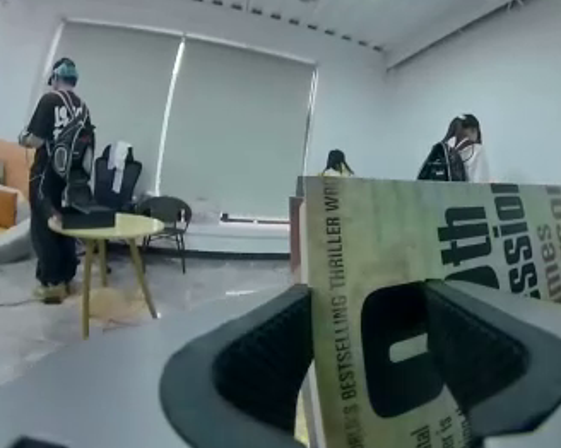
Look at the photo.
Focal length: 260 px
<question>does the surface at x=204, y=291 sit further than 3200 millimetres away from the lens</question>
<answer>No</answer>
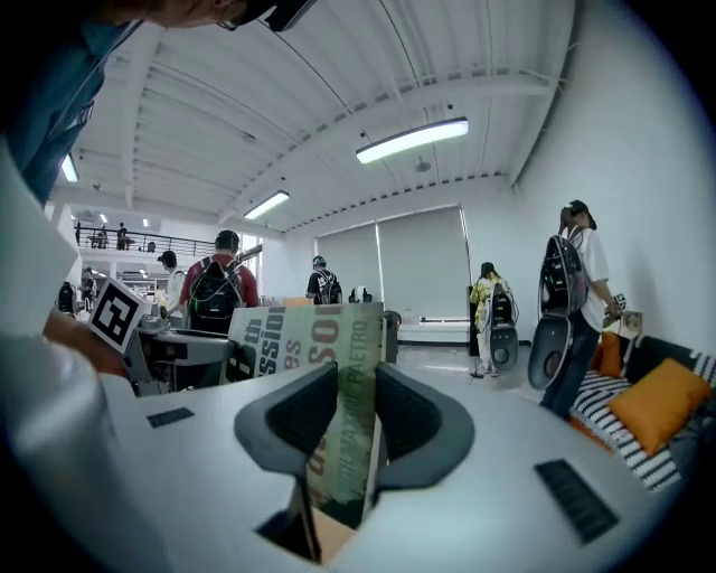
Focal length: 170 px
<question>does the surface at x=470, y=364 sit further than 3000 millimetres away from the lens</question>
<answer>No</answer>
